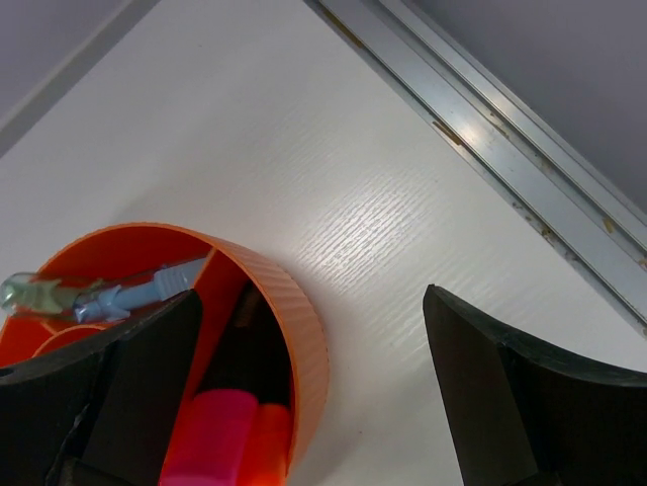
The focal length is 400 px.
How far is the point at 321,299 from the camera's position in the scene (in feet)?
0.82

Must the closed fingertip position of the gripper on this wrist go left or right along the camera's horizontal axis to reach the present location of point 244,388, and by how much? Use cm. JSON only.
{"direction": "left", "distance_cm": 2.6}

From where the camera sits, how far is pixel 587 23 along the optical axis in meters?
0.19

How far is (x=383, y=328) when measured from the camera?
239mm

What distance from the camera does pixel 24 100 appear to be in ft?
1.07

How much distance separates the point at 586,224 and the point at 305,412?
0.618 feet

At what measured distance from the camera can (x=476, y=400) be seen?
0.10 metres

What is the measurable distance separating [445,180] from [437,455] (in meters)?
0.16

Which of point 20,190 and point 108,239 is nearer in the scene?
point 108,239

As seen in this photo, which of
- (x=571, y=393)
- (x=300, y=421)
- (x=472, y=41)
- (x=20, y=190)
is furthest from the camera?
(x=20, y=190)

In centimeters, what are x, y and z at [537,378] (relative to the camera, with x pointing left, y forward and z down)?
(-3.8, 7.1, 2.4)

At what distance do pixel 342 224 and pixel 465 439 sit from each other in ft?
0.53

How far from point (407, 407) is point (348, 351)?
46mm

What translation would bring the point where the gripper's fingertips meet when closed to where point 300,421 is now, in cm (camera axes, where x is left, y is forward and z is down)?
(0.4, 0.4, 4.8)

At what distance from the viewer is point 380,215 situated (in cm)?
24.9

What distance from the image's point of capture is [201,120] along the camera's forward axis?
0.28 m

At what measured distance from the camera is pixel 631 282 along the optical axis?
21.8cm

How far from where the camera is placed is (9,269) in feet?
0.98

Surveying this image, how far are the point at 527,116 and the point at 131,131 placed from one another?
0.27m

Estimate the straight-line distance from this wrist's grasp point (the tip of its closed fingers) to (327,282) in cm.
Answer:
10.1

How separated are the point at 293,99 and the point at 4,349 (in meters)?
0.21

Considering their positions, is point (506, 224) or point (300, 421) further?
point (506, 224)

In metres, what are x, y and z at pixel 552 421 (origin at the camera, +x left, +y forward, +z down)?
(-0.038, 0.066, 0.029)

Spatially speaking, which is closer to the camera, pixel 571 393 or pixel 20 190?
pixel 571 393

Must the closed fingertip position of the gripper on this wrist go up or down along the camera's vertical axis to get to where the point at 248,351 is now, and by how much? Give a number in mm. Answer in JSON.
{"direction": "down", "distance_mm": 25}

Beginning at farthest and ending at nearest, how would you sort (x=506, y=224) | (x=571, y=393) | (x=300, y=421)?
(x=506, y=224) > (x=300, y=421) > (x=571, y=393)

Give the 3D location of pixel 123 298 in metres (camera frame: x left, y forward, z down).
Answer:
(0.089, 0.175, 0.023)
